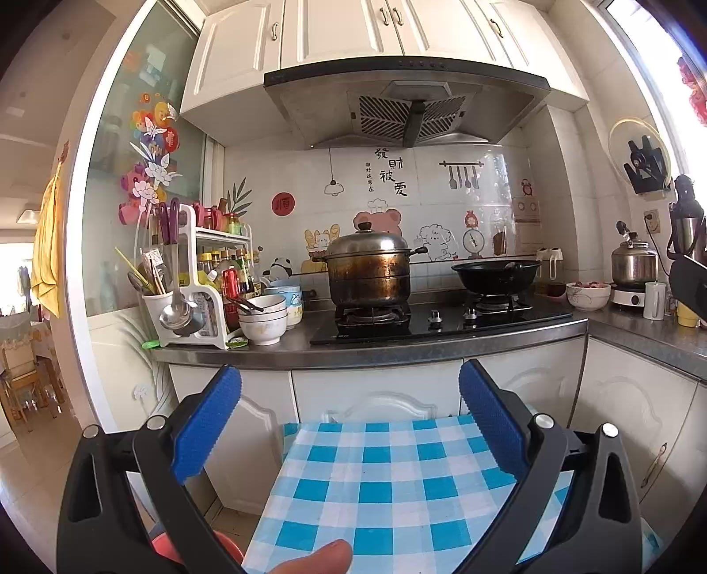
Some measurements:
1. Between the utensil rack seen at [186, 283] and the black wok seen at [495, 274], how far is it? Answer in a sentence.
The black wok seen at [495, 274] and the utensil rack seen at [186, 283] are 85.8 cm apart.
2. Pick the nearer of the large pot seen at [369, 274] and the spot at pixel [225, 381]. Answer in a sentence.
When the large pot seen at [369, 274] and the spot at pixel [225, 381] are compared by distance to the camera, the closer is the spot at pixel [225, 381].
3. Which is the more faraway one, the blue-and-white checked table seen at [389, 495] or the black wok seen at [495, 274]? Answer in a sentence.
Of the pair the blue-and-white checked table seen at [389, 495] and the black wok seen at [495, 274], the one farther out is the black wok.
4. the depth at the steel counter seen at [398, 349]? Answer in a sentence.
The z-distance from the camera to the steel counter seen at [398, 349] is 56.0 cm.
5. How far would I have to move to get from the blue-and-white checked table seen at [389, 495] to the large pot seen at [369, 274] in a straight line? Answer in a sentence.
distance from the blue-and-white checked table seen at [389, 495] to the large pot seen at [369, 274] is roughly 54.0 cm
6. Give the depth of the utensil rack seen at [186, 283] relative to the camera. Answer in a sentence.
The estimated depth of the utensil rack seen at [186, 283] from the camera is 62.3 cm.
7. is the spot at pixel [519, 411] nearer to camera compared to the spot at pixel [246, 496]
yes
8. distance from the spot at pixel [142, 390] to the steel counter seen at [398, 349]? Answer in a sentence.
The vector from the spot at pixel [142, 390] to the steel counter seen at [398, 349] has a length of 75.6 cm.
